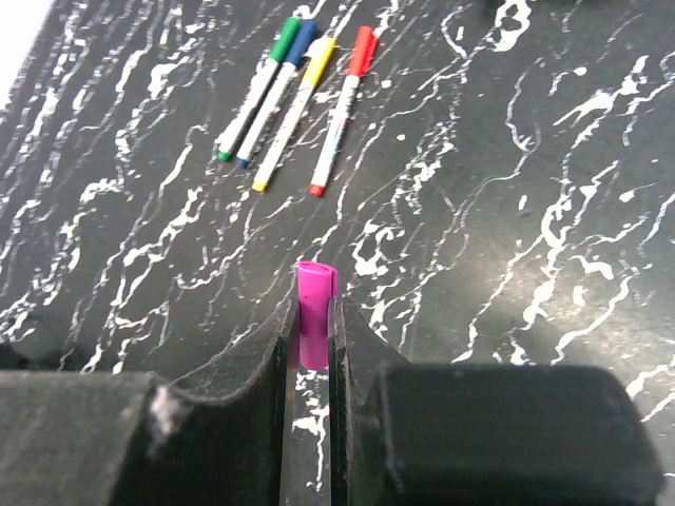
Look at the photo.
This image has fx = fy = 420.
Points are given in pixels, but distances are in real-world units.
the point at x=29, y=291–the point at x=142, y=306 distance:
18.8 centimeters.
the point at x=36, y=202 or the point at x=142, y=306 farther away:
The point at x=36, y=202.
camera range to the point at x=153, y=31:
45.4 centimeters.
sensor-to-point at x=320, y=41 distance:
35.8 centimeters.
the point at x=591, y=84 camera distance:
27.0 centimeters.
